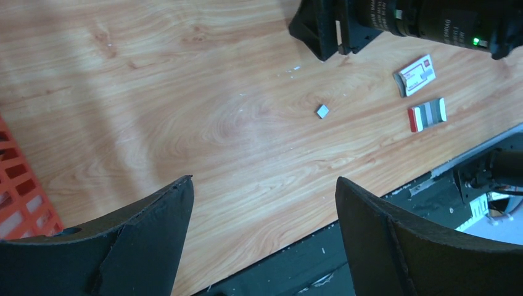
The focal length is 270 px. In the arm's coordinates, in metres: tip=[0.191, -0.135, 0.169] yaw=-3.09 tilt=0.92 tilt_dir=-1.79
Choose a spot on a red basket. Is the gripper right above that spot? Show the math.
Red basket: at (29, 219)
Where the gripper would land: (214, 162)
Error right in the image ≈ -0.145 m
Error up in the image ≈ -0.037 m
Image right, in the arm's axes = (cos(yaw), sin(yaw)) = (cos(-3.09), sin(-3.09)) = (-0.999, -0.052)
Image up, in the arm's axes = (-sin(yaw), cos(yaw)) = (0.052, -0.999)
Move = error right · image right + error up · image up = -0.145 · (-0.999, -0.052) + (-0.037) · (0.052, -0.999) = (0.143, 0.045) m
New position = tip + move = (0.191, -0.135) + (0.143, 0.045) = (0.334, -0.090) m
Length of the move = √(0.143² + 0.045²) = 0.150 m
Lined up (within 0.02 m)? 0.150 ≥ 0.02, so no
